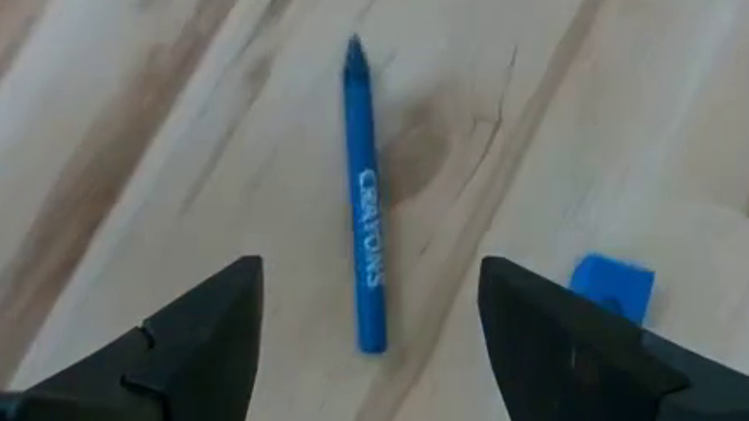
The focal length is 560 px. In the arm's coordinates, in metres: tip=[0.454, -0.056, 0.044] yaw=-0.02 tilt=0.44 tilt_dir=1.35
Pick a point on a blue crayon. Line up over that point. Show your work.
Blue crayon: pixel (363, 201)
Where the gripper would land: (350, 270)
Gap right in the picture ≈ 0.004 m
Gap up in the picture ≈ 0.019 m
Picture right, in the arm's axes = (cos(yaw), sin(yaw)) = (cos(-0.02), sin(-0.02)) = (1.000, -0.020)
Picture up, in the arm's axes = (-sin(yaw), cos(yaw)) = (0.020, 1.000)
Move = gap right · picture right + gap up · picture up = 0.004 · (1.000, -0.020) + 0.019 · (0.020, 1.000) = (0.004, 0.019) m
Goal = tip + move = (0.454, -0.056) + (0.004, 0.019) = (0.458, -0.037) m
Distance to move = √(0.004² + 0.019²) = 0.019 m
Already lined up (within 0.02 m)? 0.019 < 0.02, so yes
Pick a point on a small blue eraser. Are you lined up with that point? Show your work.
Small blue eraser: pixel (610, 287)
Where the gripper would land: (350, 270)
Gap right in the picture ≈ 0.077 m
Gap up in the picture ≈ -0.005 m
Picture right, in the arm's axes = (cos(yaw), sin(yaw)) = (cos(-0.02), sin(-0.02)) = (1.000, -0.020)
Picture up, in the arm's axes = (-sin(yaw), cos(yaw)) = (0.020, 1.000)
Move = gap right · picture right + gap up · picture up = 0.077 · (1.000, -0.020) + (-0.005) · (0.020, 1.000) = (0.077, -0.007) m
Goal = tip + move = (0.454, -0.056) + (0.077, -0.007) = (0.531, -0.063) m
Distance to move = √(0.077² + (-0.007)²) = 0.077 m
Lined up (within 0.02 m)? 0.077 ≥ 0.02, so no
